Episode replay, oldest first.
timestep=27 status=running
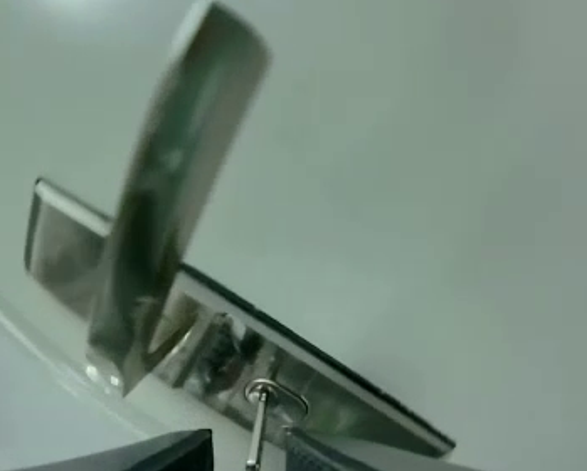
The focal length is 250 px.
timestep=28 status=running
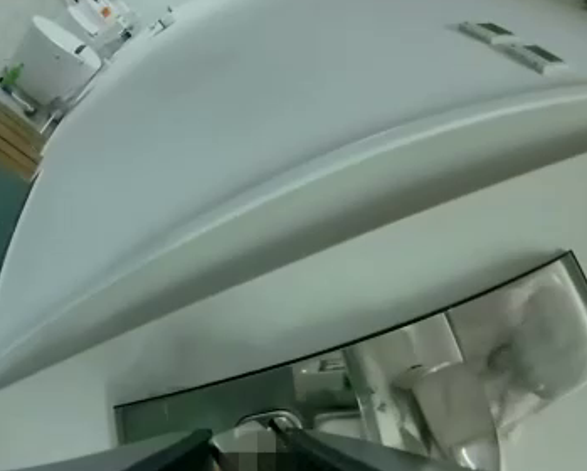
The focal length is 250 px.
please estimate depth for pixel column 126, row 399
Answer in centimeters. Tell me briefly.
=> 13.2 cm from the camera.
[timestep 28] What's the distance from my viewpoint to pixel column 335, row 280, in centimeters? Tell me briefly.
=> It's 15.0 cm away.
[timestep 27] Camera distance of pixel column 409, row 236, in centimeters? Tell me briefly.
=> Pixel column 409, row 236 sits about 13.2 cm away.
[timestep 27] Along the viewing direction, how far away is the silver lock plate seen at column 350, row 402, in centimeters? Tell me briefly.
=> Close to 13.5 cm.
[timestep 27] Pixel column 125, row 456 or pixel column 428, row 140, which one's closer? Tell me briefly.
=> pixel column 125, row 456
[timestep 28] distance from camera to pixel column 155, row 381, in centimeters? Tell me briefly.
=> I'd say 13.6 cm.
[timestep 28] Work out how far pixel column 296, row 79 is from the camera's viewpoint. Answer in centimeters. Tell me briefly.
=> Estimated at 41.0 cm.
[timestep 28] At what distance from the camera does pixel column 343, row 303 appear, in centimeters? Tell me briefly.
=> Around 14.1 cm.
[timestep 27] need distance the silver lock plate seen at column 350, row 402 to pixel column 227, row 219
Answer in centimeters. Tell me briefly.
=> I get 13.2 cm.
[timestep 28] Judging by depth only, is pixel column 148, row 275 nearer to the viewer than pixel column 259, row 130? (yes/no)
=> Yes
